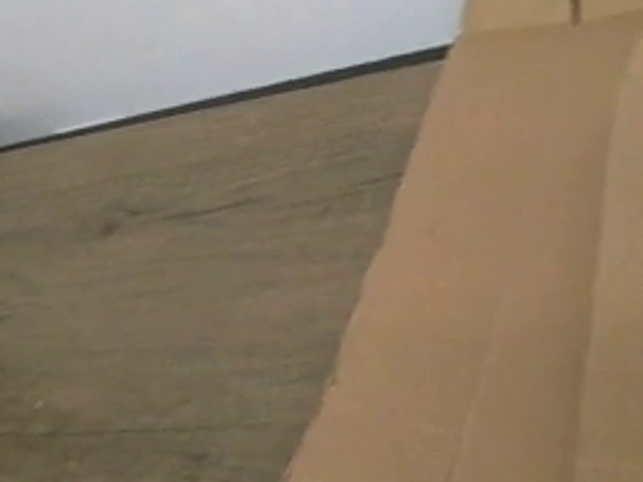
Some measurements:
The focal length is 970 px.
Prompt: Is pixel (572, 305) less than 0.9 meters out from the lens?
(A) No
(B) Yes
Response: (B)

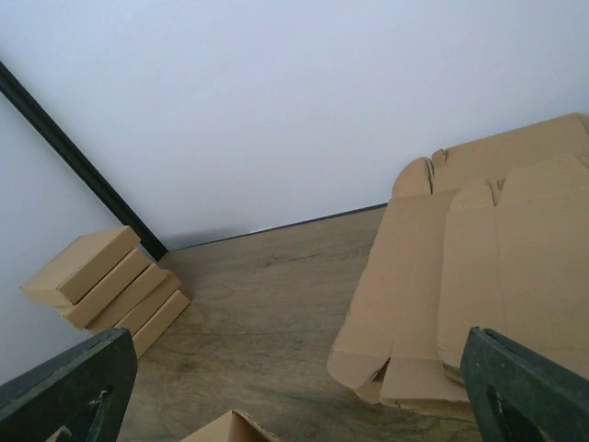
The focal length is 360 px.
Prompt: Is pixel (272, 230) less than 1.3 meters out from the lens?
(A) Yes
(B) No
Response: (A)

